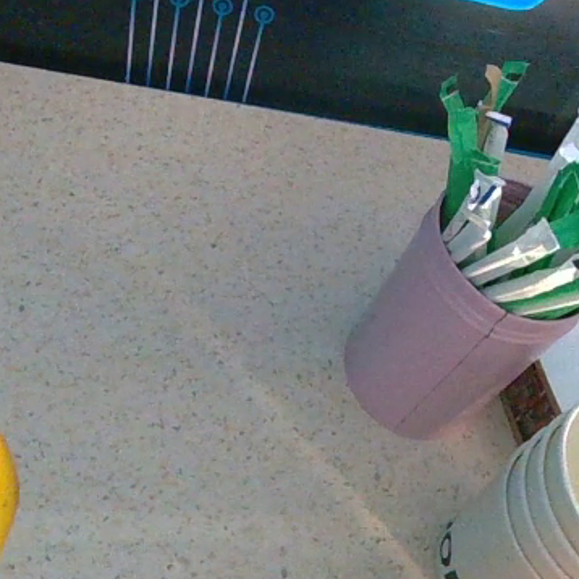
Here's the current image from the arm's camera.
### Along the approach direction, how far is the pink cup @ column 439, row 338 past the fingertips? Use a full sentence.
The axial distance from the jaws to the pink cup @ column 439, row 338 is 0.221 meters.

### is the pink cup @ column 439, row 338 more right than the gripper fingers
yes

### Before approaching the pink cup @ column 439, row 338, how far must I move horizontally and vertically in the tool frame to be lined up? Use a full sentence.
Aligning the claw with the pink cup @ column 439, row 338 in the gripper frame takes 0.063 meters right and 0.135 meters down.

